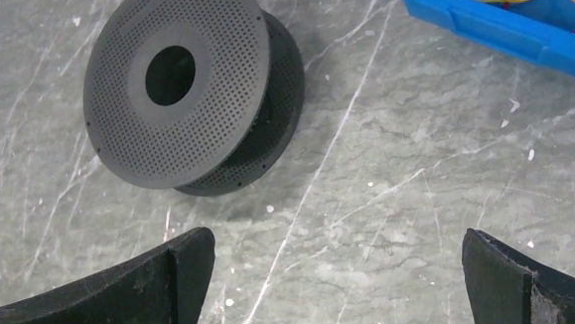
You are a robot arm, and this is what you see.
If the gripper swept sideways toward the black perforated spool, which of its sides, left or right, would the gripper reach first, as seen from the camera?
right
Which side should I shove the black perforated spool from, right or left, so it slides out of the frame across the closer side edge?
right
